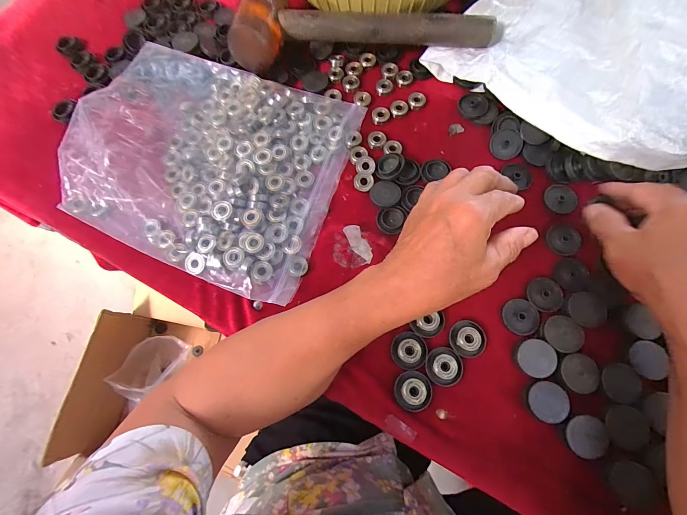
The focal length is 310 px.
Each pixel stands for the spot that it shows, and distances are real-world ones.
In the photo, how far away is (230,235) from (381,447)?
319mm

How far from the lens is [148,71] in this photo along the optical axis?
0.366 metres

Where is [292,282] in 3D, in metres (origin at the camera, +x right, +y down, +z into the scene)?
(-0.051, 0.025, 0.309)

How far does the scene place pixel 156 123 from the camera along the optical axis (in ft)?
1.133

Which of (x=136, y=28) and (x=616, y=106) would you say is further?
(x=136, y=28)

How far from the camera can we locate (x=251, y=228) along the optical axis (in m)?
0.314

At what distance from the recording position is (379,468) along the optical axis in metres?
0.364

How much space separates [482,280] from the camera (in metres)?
0.219

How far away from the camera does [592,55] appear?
12.26 inches

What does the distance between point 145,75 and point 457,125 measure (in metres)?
0.375

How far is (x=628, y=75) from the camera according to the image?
28.1 centimetres

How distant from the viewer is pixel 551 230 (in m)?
0.320

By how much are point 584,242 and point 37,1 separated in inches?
31.52

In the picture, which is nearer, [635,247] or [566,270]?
[635,247]

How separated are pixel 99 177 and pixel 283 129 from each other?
0.196 m

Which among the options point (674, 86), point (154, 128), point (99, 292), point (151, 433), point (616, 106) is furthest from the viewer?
point (99, 292)

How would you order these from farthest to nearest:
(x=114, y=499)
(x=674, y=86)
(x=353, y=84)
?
(x=353, y=84) → (x=674, y=86) → (x=114, y=499)

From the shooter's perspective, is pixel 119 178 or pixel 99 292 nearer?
pixel 119 178

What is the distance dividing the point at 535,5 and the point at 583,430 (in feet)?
1.427

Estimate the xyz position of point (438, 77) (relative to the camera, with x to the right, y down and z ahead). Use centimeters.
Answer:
(11.8, -22.2, 37.8)

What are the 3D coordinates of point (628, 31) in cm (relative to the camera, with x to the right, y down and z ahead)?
(25.6, -20.3, 27.6)

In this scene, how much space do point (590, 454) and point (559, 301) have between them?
127 mm

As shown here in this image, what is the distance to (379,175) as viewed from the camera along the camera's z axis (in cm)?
34.2
